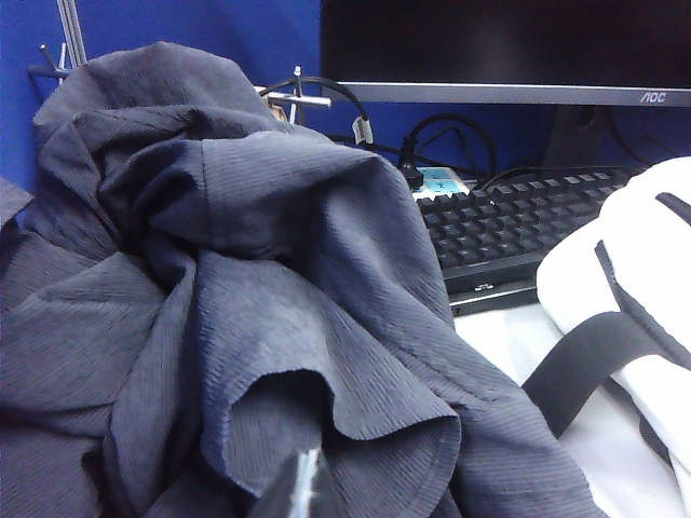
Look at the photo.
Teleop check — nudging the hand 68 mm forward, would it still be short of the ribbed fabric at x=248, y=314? yes
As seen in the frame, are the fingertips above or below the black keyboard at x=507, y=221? below
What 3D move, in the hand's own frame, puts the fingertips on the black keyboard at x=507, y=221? 139 mm to the right, 98 mm down, 326 mm forward
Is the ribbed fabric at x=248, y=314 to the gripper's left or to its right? left
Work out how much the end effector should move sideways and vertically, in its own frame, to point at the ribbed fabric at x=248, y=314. 31 mm to the left, 27 mm down
